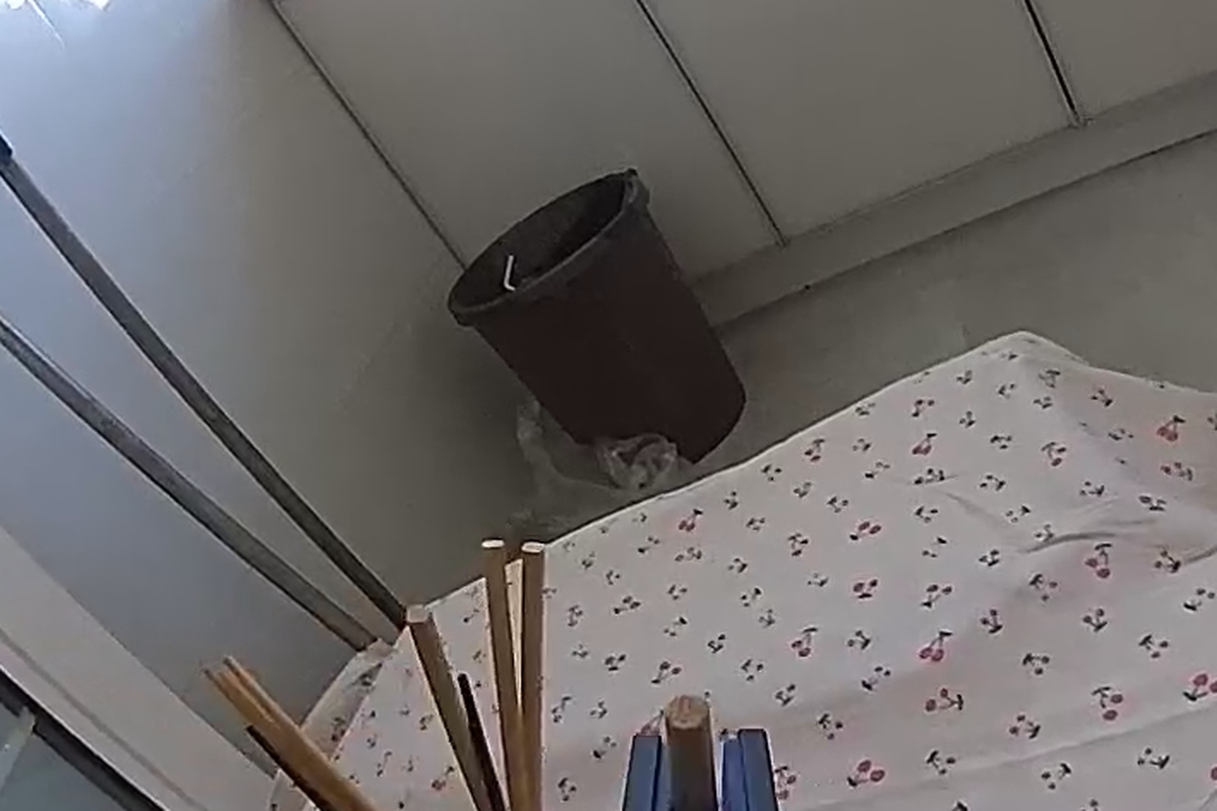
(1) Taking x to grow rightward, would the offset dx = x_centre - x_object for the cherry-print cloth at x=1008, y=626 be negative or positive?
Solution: negative
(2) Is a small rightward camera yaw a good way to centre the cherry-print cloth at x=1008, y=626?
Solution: yes
